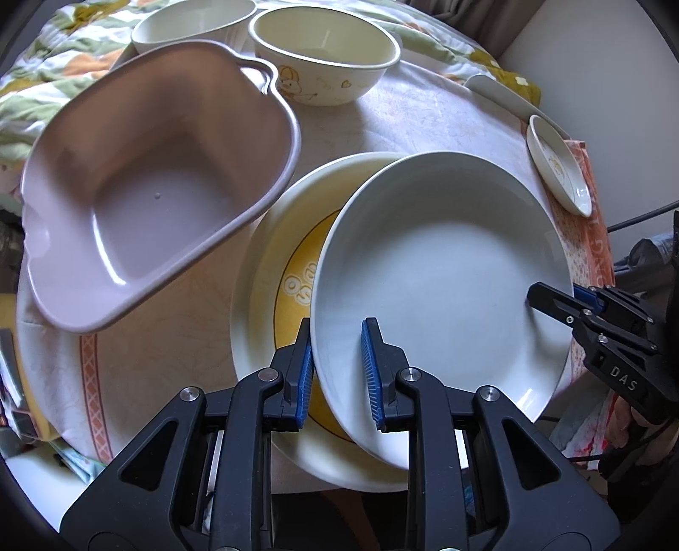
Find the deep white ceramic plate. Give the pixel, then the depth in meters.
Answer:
(441, 271), 0.144 meters

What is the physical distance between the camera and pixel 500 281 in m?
0.155

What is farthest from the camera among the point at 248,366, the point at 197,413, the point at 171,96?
the point at 171,96

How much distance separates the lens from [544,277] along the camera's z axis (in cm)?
14.6

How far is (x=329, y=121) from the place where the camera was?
0.176 m

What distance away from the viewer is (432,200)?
0.143 m

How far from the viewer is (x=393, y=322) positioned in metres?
0.129

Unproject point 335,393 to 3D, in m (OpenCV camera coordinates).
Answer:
(-0.001, 0.055, 0.097)

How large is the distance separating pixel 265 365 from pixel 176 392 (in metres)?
0.057

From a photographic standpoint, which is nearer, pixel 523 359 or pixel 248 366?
pixel 248 366

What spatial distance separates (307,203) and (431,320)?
91 mm

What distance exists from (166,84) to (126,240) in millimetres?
100

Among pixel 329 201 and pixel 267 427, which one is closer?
pixel 267 427

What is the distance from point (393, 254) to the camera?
0.447 ft

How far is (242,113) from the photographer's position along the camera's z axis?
0.116m

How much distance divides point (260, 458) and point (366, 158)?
0.138 m

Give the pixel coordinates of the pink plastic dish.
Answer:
[156,186]

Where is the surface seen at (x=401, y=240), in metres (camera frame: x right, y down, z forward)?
(0.034, -0.011, 0.139)

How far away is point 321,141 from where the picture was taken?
169mm

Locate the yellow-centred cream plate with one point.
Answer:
[271,263]
